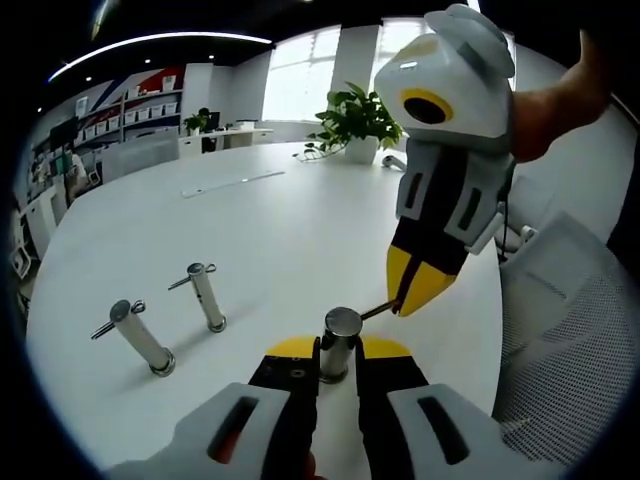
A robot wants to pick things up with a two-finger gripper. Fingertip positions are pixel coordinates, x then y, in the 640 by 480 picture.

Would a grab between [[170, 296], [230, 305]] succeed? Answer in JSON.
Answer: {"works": true}

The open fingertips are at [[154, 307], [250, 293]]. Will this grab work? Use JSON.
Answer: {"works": true}

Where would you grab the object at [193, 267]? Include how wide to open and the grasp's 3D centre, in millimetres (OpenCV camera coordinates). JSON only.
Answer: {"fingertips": [[166, 320], [236, 284]], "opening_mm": 66, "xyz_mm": [-99, 43, 130]}

